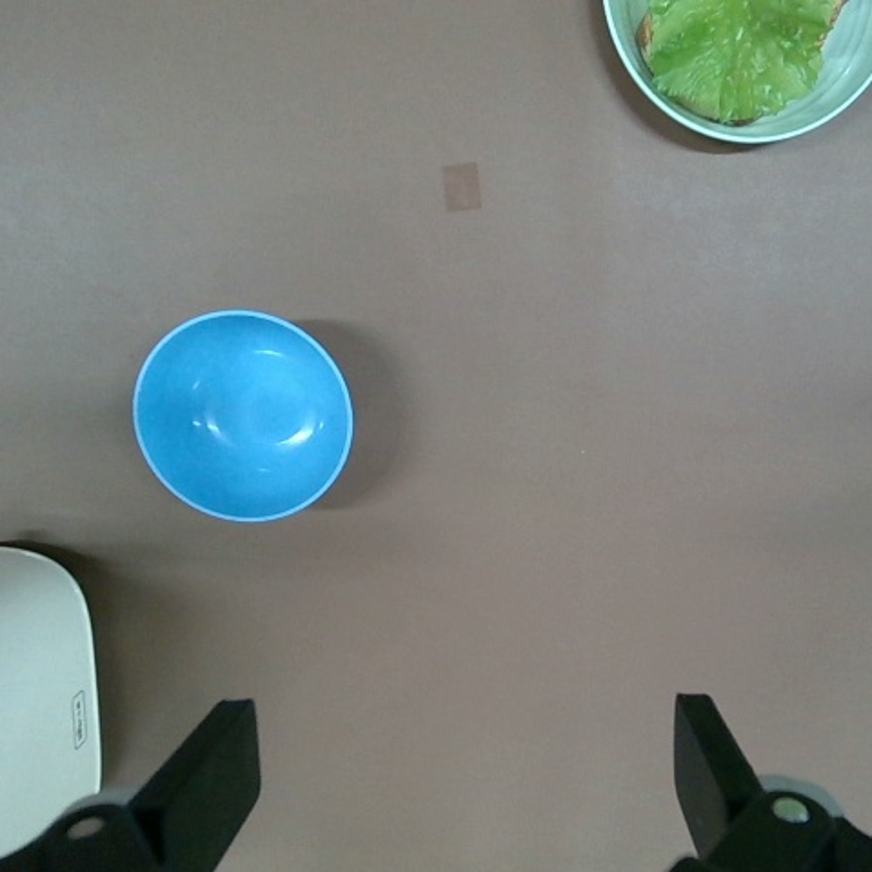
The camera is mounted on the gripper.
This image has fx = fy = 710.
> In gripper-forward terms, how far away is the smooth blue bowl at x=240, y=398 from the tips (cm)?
32.3cm
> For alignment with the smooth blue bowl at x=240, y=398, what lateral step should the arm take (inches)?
7.0in left
